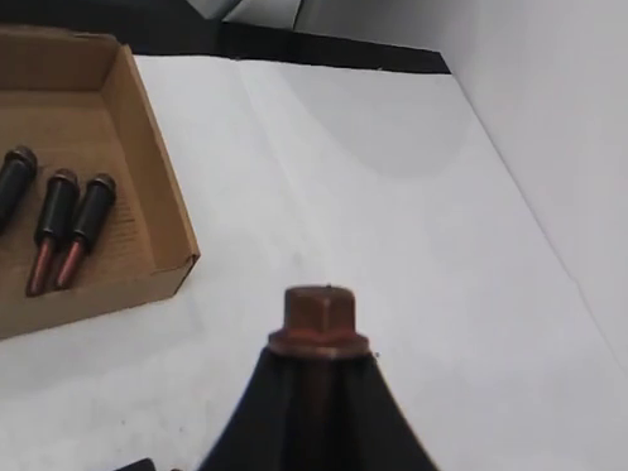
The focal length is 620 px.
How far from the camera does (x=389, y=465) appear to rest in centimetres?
7.7

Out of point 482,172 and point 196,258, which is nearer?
point 196,258

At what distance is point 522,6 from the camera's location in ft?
1.92

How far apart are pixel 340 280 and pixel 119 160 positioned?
0.520ft

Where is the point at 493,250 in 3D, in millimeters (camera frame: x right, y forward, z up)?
(147, 515, -12)

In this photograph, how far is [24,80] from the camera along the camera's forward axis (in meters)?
0.37

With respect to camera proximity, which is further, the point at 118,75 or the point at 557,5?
the point at 557,5

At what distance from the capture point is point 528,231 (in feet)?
1.82

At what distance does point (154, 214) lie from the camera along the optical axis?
34.9 cm

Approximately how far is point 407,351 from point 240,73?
0.813 feet

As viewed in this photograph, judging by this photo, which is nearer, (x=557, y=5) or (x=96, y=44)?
(x=96, y=44)

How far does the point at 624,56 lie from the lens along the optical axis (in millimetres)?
518

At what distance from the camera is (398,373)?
0.39m

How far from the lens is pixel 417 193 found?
508 millimetres

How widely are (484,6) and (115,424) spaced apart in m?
0.52

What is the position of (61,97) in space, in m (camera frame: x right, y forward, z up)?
(-0.155, 0.382, 0.085)

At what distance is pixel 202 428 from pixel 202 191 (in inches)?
6.00

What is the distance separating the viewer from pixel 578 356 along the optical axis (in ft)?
1.62

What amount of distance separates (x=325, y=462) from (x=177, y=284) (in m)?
0.25

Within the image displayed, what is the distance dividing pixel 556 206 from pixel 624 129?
0.09 metres

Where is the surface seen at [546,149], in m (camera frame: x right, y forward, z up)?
(0.214, 0.576, 0.079)
